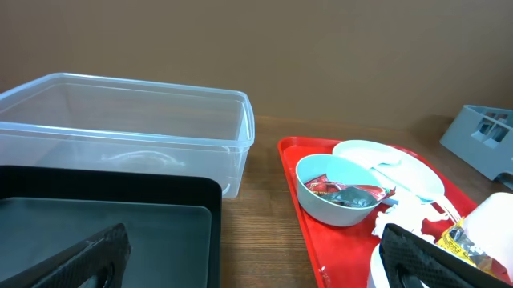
Along where the gripper points, the separation between its tips and the red tray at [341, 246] is 6.1 inches.
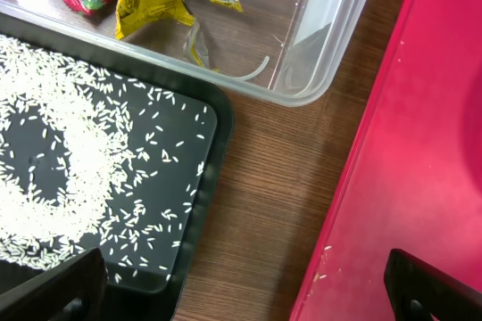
Along where the gripper points, the separation between its tips and the red tray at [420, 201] is 5.8 inches.
